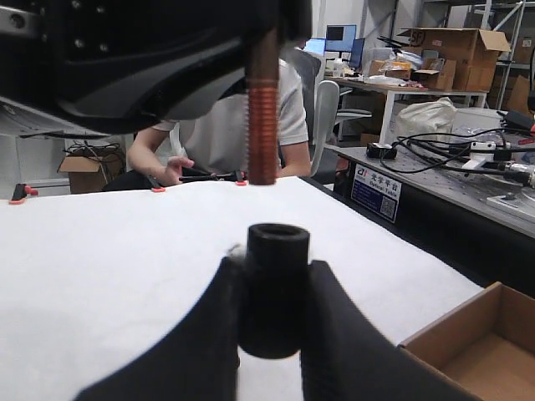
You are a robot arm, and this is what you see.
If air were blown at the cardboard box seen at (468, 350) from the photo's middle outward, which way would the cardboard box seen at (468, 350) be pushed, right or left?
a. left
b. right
b
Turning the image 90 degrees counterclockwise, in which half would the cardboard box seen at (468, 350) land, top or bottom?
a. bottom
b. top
b
